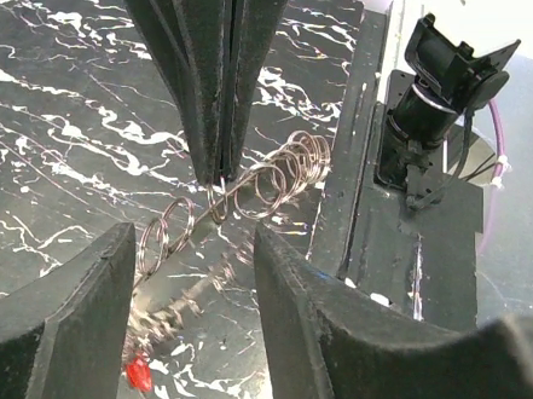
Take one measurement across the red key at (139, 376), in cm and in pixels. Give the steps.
Actual span ≈ 2.2 cm
Endpoints: (134, 361), (144, 390)
Span in pixels = √((144 − 134)² + (390 − 361)²) = 31 px
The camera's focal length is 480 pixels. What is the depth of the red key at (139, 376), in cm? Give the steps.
Distance from the camera = focal length × actual span ÷ span in pixels = 480 × 2.2 ÷ 31 = 34.1 cm
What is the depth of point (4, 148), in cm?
44.7
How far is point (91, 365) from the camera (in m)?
0.084
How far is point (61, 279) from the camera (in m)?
0.096
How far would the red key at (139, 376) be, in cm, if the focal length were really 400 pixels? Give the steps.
Distance from the camera = focal length × actual span ÷ span in pixels = 400 × 2.2 ÷ 31 = 28.4 cm
